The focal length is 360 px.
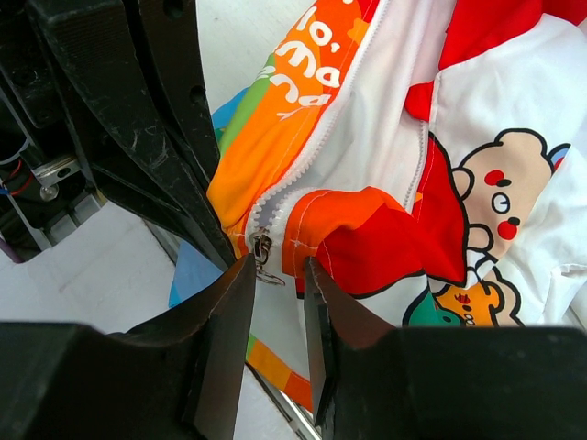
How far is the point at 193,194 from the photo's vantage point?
14.8 cm

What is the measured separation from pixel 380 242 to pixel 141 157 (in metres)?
0.102

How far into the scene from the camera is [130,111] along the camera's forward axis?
12.2 centimetres

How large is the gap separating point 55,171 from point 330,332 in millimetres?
146

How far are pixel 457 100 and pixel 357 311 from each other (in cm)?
23.9

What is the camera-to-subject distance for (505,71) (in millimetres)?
251

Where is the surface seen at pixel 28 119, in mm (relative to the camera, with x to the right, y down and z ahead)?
(-101, -41, 136)

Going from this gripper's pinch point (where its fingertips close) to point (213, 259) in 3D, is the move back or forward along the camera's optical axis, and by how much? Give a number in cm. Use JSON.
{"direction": "forward", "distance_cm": 2.6}

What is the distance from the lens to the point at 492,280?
23.3cm

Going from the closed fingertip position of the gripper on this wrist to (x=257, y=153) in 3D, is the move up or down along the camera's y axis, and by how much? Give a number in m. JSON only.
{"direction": "up", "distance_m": 0.048}

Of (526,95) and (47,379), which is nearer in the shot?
(47,379)

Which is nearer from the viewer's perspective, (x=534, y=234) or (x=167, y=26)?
(x=167, y=26)

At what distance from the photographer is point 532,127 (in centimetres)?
23.9

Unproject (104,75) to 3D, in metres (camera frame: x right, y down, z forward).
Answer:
(-0.059, -0.046, 0.110)

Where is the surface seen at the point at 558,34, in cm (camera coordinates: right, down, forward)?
(18.8, -13.6, 25.3)

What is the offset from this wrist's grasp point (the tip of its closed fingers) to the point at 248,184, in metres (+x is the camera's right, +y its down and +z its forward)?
(-0.013, -0.034, 0.005)

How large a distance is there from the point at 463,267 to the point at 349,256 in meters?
0.115

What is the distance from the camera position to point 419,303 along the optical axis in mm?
172

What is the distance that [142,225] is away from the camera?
1.075ft

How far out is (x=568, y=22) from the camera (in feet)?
0.856

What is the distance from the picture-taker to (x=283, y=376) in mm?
285

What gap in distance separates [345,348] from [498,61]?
0.288 m

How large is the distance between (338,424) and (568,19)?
0.342m

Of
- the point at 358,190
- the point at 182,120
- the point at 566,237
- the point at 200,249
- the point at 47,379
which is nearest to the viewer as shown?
the point at 47,379

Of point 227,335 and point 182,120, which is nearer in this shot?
point 227,335

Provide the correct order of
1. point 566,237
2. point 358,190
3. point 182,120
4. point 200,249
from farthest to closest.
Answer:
point 358,190 → point 566,237 → point 200,249 → point 182,120

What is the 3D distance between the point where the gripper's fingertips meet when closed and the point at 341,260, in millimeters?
29
